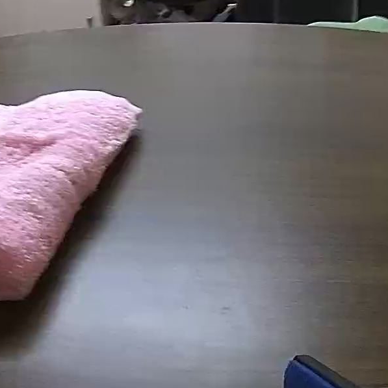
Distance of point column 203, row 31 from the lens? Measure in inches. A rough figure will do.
22 inches

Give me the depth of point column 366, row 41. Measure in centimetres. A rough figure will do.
52 centimetres

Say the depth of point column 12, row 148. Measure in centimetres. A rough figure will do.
24 centimetres

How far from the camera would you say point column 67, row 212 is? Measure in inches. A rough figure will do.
8 inches

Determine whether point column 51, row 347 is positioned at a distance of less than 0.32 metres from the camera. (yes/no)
yes

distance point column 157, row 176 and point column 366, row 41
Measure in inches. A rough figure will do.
15 inches

